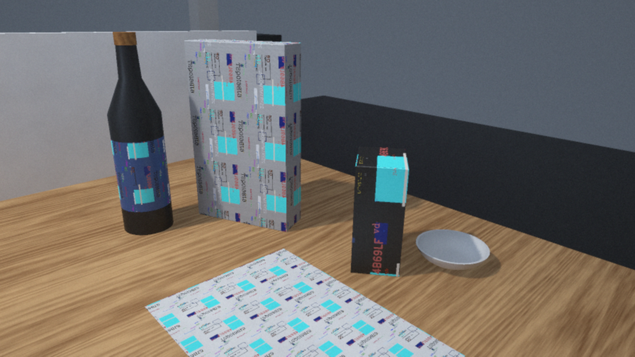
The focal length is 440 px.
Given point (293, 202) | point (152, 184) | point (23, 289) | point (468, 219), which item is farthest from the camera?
point (468, 219)

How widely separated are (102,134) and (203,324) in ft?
1.886

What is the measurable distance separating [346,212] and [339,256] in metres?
0.156

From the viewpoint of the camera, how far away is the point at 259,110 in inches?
25.61

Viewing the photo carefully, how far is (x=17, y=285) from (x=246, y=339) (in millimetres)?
319

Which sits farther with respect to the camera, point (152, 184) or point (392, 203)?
point (152, 184)

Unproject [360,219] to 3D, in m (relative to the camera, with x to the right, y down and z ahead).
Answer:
(0.055, 0.053, 0.565)

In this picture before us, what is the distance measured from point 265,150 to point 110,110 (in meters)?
0.229

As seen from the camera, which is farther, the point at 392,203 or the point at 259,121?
the point at 259,121

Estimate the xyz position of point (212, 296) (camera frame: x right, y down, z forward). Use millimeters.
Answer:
(-129, 145, 539)

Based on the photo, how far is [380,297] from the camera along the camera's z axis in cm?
54.3

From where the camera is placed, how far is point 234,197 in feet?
2.362

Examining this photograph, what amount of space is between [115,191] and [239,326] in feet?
1.631

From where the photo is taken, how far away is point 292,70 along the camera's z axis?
0.637 metres

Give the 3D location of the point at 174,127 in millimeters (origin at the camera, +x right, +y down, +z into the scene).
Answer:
(-328, -117, 1007)

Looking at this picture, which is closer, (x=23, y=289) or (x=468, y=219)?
(x=23, y=289)

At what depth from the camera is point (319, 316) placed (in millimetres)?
505

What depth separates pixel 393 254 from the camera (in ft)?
1.886

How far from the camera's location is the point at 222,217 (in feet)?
2.441

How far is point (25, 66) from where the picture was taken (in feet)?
2.549

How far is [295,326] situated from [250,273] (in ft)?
0.414

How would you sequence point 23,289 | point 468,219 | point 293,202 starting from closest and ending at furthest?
point 23,289, point 293,202, point 468,219

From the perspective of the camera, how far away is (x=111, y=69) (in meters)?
0.879
